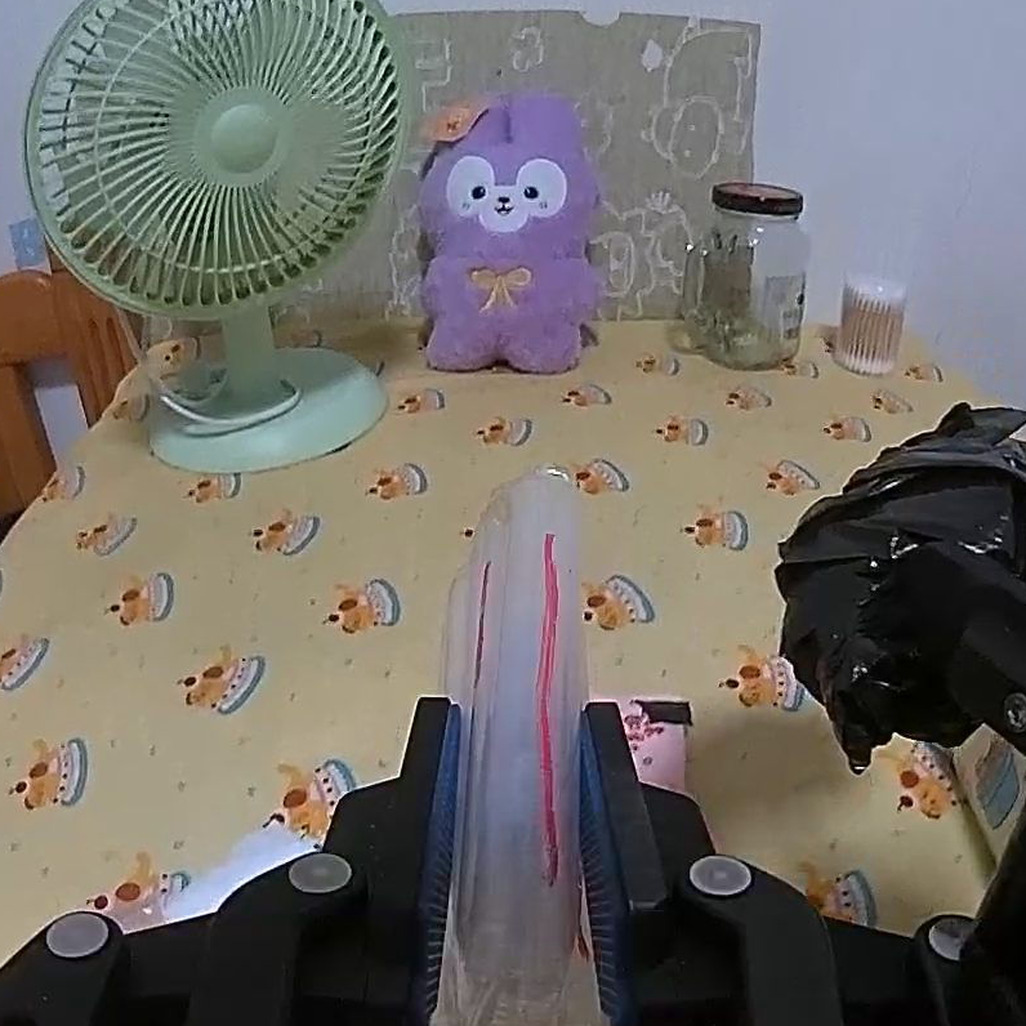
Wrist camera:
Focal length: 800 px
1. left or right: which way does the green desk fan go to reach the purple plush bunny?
right
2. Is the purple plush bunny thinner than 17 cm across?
yes
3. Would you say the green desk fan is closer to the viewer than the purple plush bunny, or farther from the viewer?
closer
